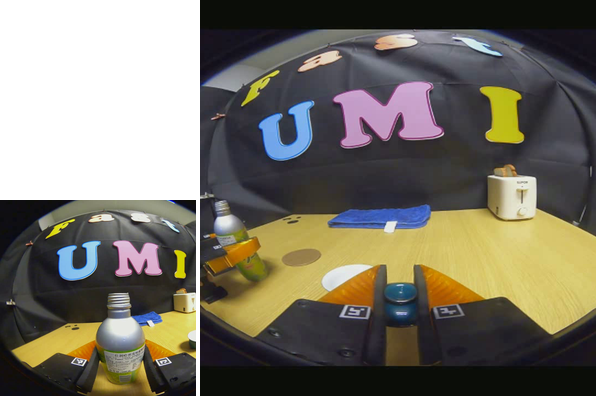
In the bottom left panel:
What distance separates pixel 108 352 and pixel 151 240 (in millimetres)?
786

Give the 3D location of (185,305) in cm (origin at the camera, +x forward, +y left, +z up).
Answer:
(39.8, -63.5, -6.4)

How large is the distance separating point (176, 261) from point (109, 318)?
834mm

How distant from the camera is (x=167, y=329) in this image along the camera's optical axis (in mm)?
279

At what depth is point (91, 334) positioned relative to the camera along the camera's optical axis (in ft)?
1.335

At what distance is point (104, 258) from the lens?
1.691ft

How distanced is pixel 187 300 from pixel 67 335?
2.794ft

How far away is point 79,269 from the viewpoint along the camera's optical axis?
1.769 ft

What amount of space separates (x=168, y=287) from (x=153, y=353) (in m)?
0.689

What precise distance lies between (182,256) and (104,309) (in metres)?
0.908

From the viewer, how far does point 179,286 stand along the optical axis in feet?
1.648

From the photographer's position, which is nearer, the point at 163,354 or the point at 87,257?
the point at 163,354

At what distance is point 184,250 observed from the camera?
0.392m

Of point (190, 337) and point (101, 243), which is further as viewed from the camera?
point (101, 243)

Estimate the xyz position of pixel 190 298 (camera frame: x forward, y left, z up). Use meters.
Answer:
(0.358, -0.663, -0.002)

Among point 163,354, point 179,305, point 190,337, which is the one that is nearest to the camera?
point 163,354

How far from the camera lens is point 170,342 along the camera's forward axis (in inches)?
6.88

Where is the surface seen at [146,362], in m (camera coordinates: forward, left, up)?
(0.060, -0.047, -0.084)

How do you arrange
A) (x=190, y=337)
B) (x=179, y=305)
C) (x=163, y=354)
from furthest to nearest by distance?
(x=179, y=305), (x=190, y=337), (x=163, y=354)

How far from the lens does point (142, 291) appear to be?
544 mm

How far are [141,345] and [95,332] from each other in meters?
0.402

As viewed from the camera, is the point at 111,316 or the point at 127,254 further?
the point at 127,254

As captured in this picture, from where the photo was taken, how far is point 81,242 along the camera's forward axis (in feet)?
1.686
